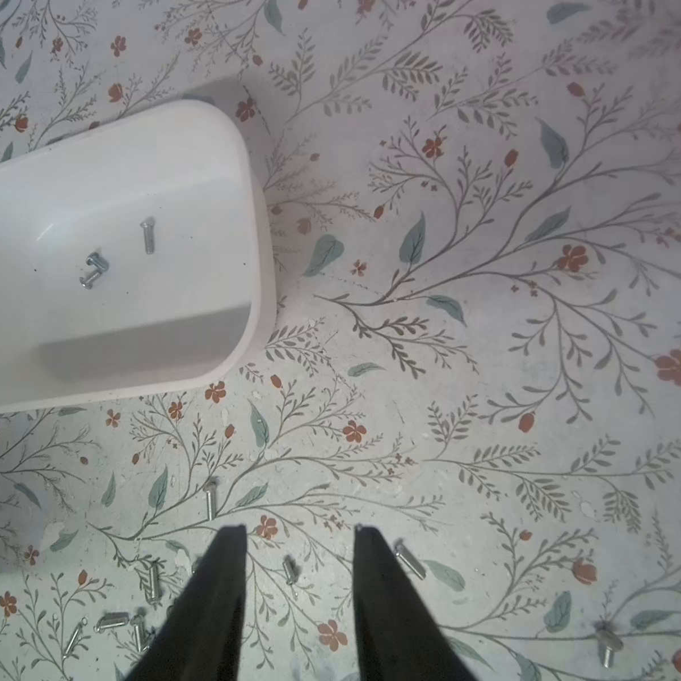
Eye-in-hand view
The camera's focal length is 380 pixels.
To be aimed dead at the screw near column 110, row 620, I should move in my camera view down.
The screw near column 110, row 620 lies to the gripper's left.
